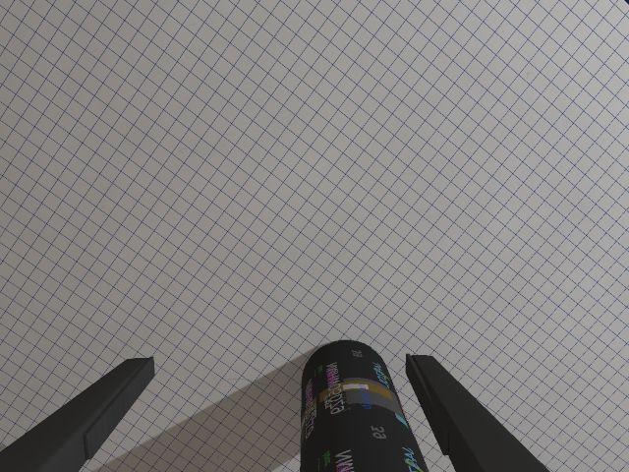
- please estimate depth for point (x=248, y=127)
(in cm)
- 23 cm.
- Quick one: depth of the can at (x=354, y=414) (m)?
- 0.18 m.
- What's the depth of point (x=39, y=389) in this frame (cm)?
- 26 cm.
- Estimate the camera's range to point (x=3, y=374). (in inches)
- 10 in.
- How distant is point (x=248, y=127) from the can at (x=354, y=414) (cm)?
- 16 cm.
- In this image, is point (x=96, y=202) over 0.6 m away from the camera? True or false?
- False.
